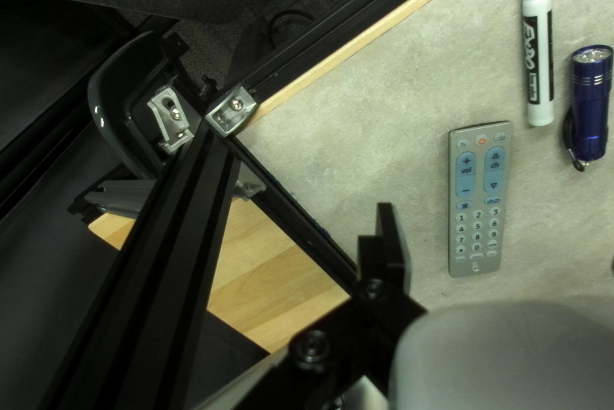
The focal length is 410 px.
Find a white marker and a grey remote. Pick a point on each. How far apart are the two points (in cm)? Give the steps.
White marker: at (538, 65), depth ≈ 27.8 cm
Grey remote: at (479, 199), depth ≈ 33.6 cm
Difference in the image plane ≈ 9.4 cm
Depth difference = 33.6 - 27.8 = 5.8 cm
Distance = √(difference in the image plane² + depth difference²) = √(9.4² + 5.8²) = 11.0 cm
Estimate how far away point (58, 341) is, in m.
0.52
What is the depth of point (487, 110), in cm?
31.4
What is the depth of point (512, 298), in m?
0.46
